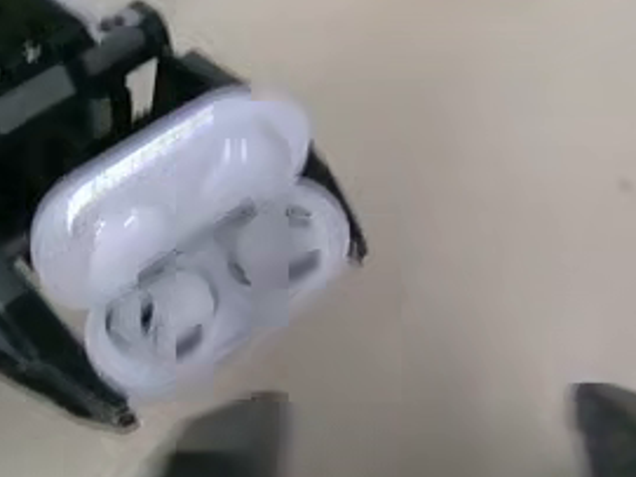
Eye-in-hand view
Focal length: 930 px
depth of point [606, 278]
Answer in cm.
approximately 30.7 cm
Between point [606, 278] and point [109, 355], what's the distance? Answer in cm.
approximately 18.5 cm
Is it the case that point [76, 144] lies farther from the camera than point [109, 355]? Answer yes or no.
yes
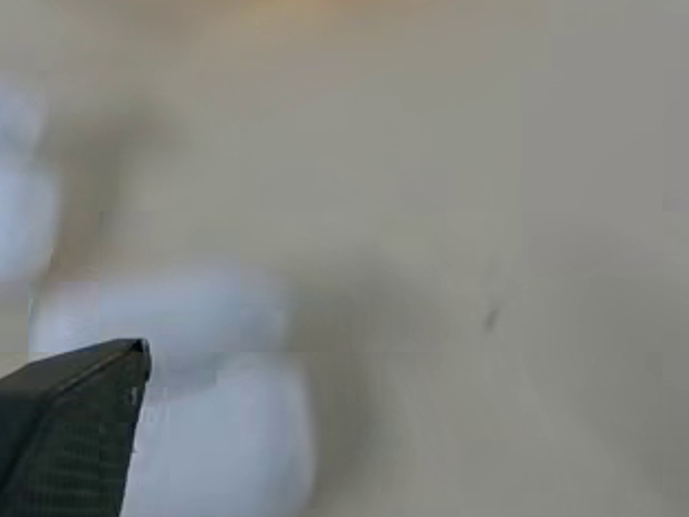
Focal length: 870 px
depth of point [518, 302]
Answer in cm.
approximately 19.0 cm
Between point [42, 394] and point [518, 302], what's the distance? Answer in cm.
approximately 13.0 cm
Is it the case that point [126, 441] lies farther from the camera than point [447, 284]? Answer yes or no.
no
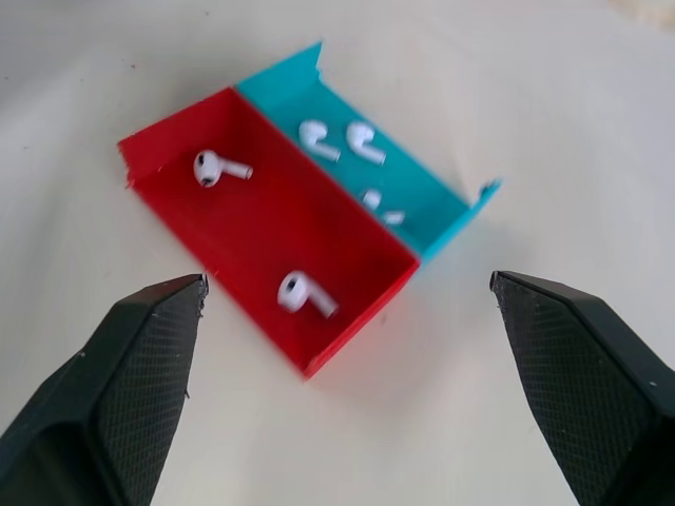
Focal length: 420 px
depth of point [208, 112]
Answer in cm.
approximately 24.6 cm
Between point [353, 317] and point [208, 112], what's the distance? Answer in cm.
approximately 14.8 cm
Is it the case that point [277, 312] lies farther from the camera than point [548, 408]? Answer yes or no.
yes
